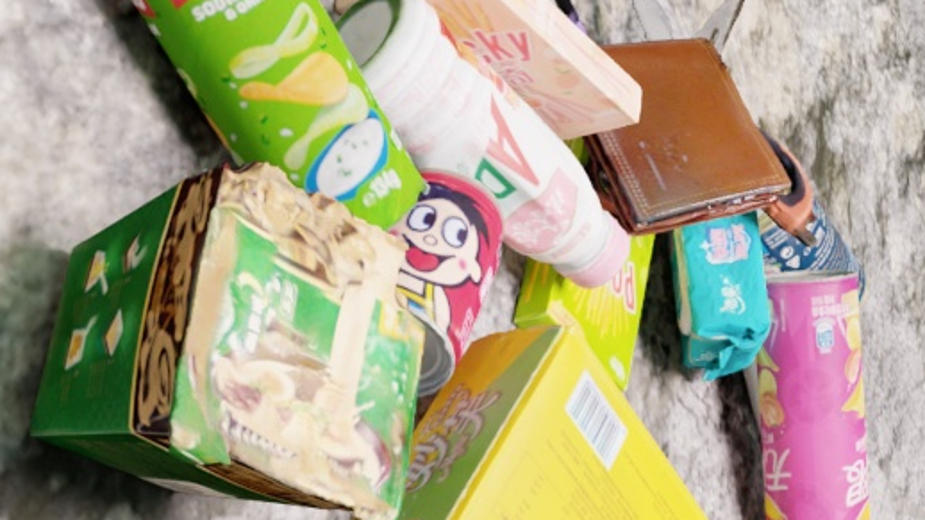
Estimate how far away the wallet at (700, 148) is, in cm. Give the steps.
Edges: (595, 178), (789, 178)
Real size ≈ 11.0 cm
Apparent size = 789 - 595 = 194 px
Focal length ≈ 1640 px
Distance = focal length × real size / apparent size = 1640 × 11.0 / 194 = 93.0 cm
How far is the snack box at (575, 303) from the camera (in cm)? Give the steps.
Edges: (653, 234), (622, 389)
Real size ≈ 9.1 cm
Apparent size = √((653 - 622)² + (389 - 234)²) = 158 px
Distance = focal length × real size / apparent size = 1640 × 9.1 / 158 = 94.5 cm
